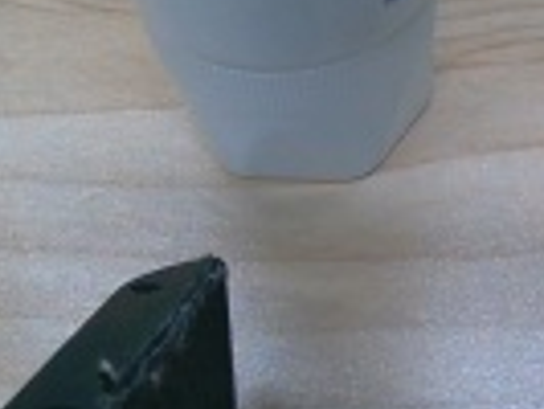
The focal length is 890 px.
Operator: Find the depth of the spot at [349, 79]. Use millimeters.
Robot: 106 mm
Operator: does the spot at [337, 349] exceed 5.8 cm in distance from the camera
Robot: yes
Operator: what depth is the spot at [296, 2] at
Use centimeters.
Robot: 9 cm
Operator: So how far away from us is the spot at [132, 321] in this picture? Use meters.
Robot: 0.08 m
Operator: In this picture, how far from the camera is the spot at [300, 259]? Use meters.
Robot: 0.12 m
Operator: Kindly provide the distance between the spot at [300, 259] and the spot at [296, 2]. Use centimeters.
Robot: 4 cm
